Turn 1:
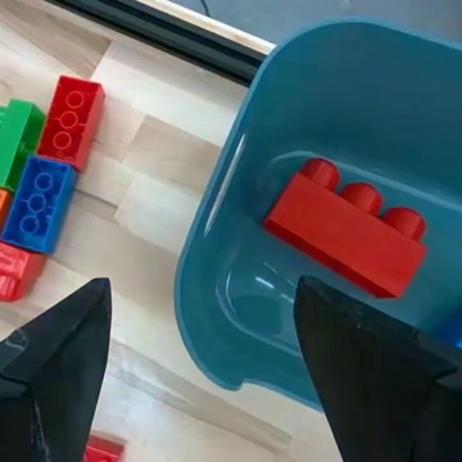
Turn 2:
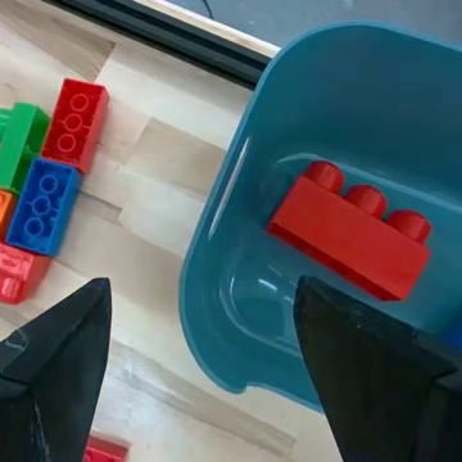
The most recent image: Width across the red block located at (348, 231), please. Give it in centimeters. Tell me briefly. Maybe 5.9 cm.
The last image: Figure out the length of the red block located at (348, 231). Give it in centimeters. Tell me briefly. Roughly 9.7 cm.
